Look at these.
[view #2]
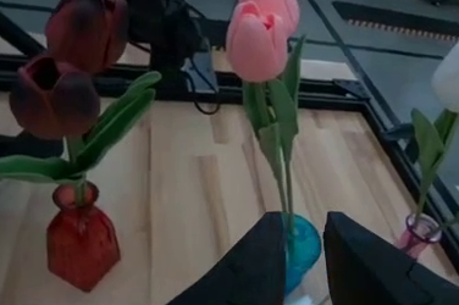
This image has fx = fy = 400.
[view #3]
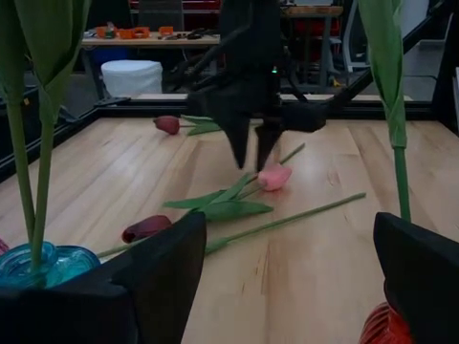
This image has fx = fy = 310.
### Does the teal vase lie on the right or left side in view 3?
left

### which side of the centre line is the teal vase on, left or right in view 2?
right

